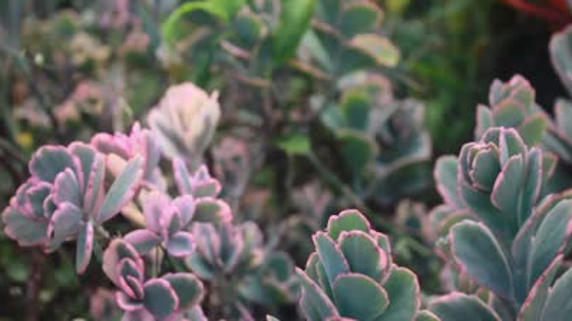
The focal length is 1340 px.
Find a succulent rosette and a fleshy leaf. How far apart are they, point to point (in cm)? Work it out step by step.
Succulent rosette: pixel (68, 198), depth ≈ 68.9 cm
Fleshy leaf: pixel (480, 257), depth ≈ 67.1 cm
Offset across the image ≈ 21.1 cm
Depth offset = 68.9 - 67.1 = 1.8 cm
Straight-line distance = √(offset across the image² + depth offset²) = √(21.1² + 1.8²) = 21.2 cm
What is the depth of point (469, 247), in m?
0.67
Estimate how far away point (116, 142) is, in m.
0.73
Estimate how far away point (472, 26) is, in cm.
120.3
